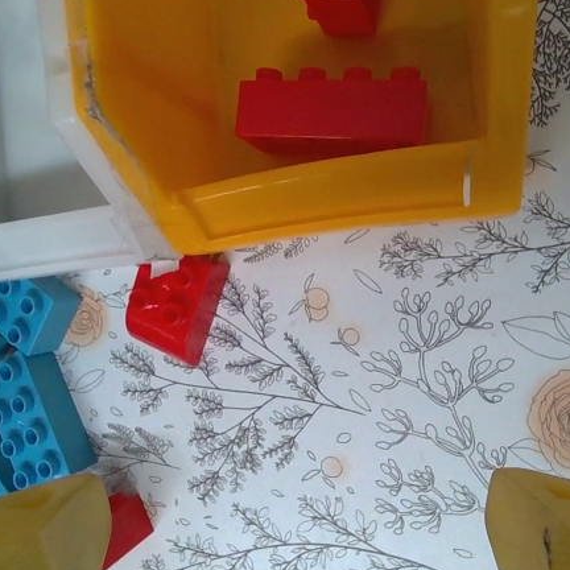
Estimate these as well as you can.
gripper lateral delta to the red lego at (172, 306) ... 4.8 centimetres to the left.
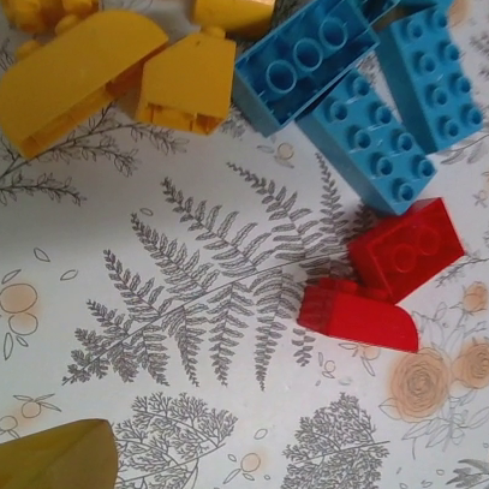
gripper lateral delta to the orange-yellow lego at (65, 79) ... 7.6 centimetres to the left.
